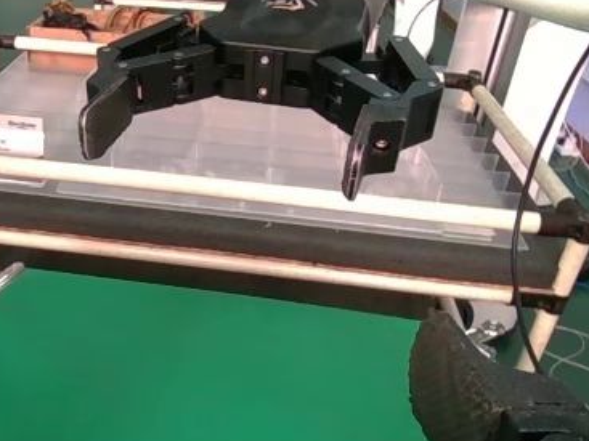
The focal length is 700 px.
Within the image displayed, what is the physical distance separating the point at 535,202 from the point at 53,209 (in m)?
0.696

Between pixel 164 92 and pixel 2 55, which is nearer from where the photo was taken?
pixel 164 92

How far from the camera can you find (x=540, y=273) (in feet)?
3.374

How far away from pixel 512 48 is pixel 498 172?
0.960m

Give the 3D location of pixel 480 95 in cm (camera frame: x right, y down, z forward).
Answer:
(34.4, -23.5, 146.8)

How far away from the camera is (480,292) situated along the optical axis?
0.993 metres

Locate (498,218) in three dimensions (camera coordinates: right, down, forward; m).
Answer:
(0.252, 0.001, 0.962)

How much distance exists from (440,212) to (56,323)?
1.658 feet

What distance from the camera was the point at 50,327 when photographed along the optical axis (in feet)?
2.425

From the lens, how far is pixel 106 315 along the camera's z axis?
77.7cm

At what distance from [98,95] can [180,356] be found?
483 mm

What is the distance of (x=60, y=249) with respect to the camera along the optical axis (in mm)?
1000

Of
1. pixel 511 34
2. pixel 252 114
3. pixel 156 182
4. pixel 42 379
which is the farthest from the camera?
pixel 511 34

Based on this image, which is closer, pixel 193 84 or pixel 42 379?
pixel 193 84

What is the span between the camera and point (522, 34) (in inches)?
82.28

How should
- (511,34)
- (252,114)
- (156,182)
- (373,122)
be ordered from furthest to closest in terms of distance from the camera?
(511,34) > (252,114) > (156,182) > (373,122)

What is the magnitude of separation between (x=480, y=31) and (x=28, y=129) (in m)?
1.396

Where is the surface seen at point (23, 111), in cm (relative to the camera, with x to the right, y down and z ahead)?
(-51.2, -21.0, 127.9)

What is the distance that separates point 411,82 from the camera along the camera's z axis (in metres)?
0.324

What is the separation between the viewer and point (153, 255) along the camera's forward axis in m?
0.985

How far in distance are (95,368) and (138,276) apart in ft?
1.073

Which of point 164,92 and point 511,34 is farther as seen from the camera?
point 511,34

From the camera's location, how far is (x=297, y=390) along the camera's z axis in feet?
2.356
